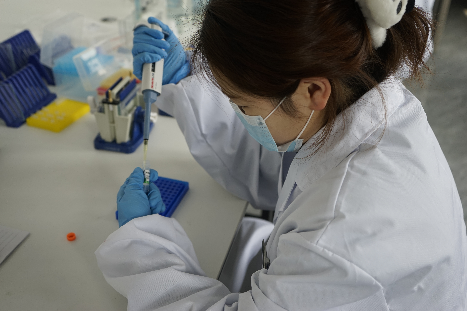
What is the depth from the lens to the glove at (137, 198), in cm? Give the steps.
Edges: (154, 169), (119, 226)
Real size parallel to the image plane ≈ 10.7 cm
Size in the image = √((154 - 119)² + (226 - 169)²) = 67 px
Focal length ≈ 480 px
Distance = focal length × real size / size in the image = 480 × 10.7 / 67 = 76.7 cm
